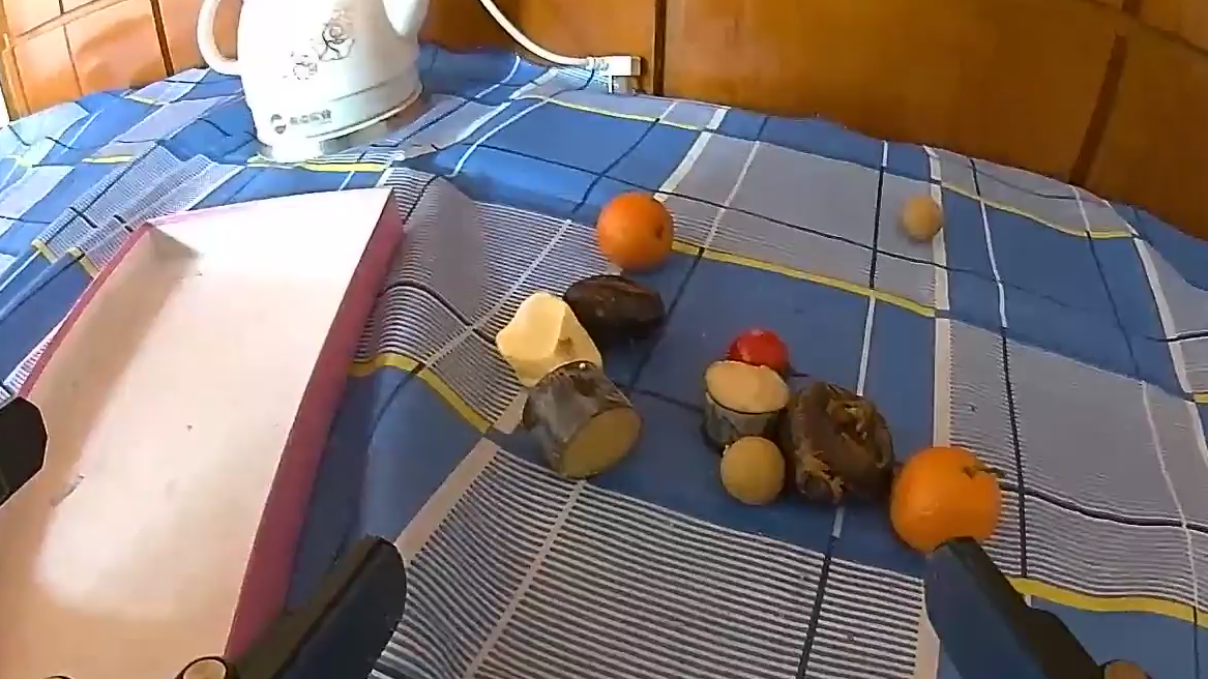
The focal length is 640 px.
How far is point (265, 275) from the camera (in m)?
0.307
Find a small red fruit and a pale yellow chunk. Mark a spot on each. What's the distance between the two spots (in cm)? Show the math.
Small red fruit: at (758, 349), depth ≈ 25.3 cm
Pale yellow chunk: at (547, 338), depth ≈ 24.4 cm
Gap across the image ≈ 8.3 cm
Depth gap = 25.3 − 24.4 = 0.9 cm
Total distance = √(gap across the image² + depth gap²) = √(8.3² + 0.9²) = 8.3 cm
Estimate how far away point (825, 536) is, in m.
0.214
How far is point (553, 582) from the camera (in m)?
0.197
